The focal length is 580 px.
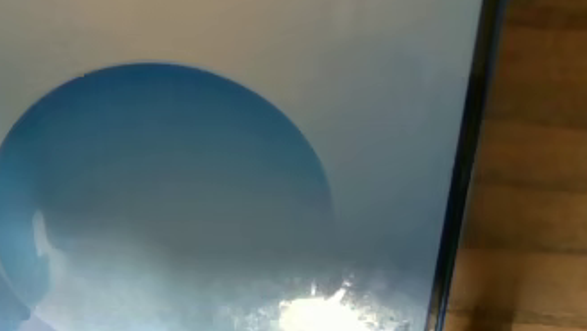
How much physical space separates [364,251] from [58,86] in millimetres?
48

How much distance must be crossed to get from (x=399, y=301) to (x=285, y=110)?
0.04 meters

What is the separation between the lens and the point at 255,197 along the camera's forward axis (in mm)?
79

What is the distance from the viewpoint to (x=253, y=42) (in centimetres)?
7.0

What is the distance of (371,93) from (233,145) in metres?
0.02

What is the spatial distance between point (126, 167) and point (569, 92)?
5.8 centimetres

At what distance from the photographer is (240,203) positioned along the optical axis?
0.261 ft

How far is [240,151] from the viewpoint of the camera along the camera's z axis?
0.08 metres

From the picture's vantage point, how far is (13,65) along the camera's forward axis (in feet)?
0.22

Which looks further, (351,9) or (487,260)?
(487,260)

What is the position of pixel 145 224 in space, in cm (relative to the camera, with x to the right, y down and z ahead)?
(-2.1, 0.8, 7.9)

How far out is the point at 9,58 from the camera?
6.7 centimetres

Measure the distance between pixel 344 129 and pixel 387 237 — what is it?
1.8 centimetres

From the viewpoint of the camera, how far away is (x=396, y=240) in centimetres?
8.6

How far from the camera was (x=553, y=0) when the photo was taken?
0.07m

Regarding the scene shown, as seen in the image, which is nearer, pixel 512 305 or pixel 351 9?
pixel 351 9

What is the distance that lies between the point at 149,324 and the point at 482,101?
0.06 meters

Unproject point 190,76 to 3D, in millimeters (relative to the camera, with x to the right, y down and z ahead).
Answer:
(-13, -11, 71)

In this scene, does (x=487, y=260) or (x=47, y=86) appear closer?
(x=47, y=86)

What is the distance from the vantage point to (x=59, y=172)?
0.07 m

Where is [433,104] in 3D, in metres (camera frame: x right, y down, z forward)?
(0.018, -0.008, 0.078)
